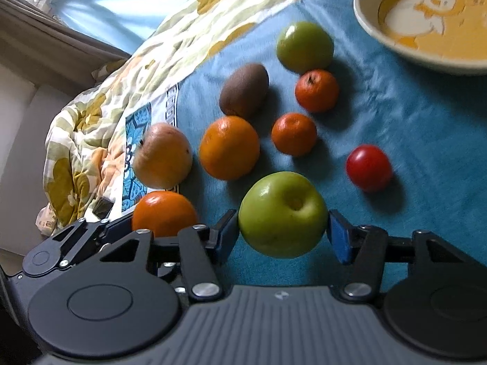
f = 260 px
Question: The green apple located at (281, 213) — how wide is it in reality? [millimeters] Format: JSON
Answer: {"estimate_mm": 45}

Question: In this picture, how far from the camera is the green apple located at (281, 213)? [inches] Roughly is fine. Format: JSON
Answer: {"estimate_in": 5}

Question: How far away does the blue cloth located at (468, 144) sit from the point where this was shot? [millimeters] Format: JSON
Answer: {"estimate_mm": 155}

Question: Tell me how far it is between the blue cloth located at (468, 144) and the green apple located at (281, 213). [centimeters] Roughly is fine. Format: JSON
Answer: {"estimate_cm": 15}

